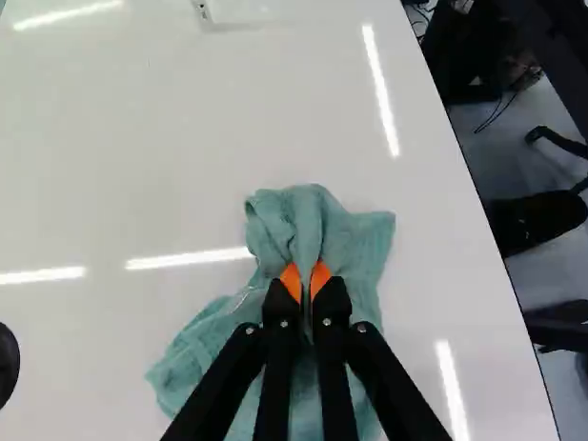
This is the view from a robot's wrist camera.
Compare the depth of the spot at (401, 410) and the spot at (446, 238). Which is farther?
the spot at (446, 238)
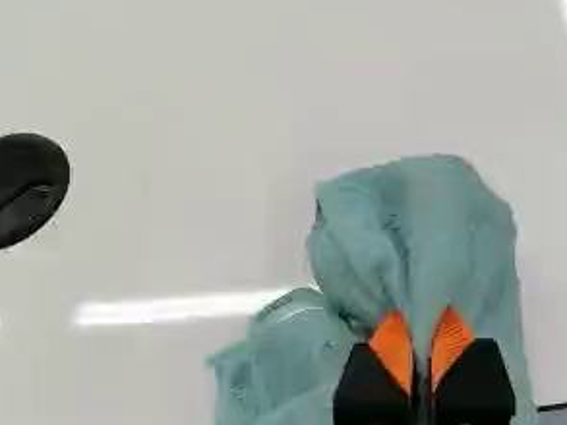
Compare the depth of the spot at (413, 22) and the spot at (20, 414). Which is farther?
the spot at (413, 22)
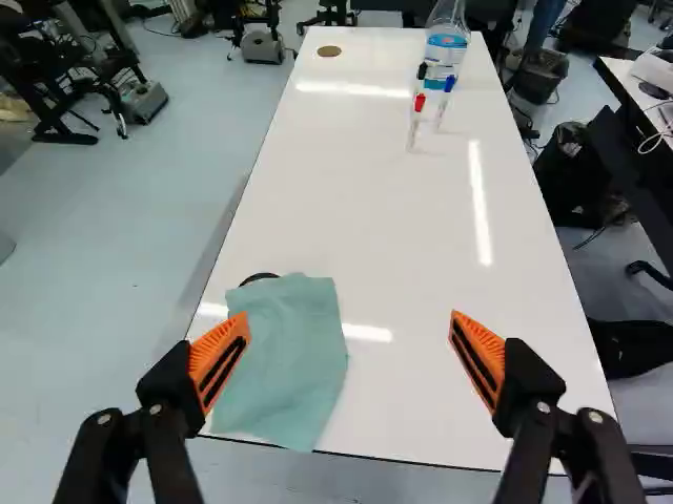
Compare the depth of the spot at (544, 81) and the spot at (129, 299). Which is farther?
the spot at (544, 81)
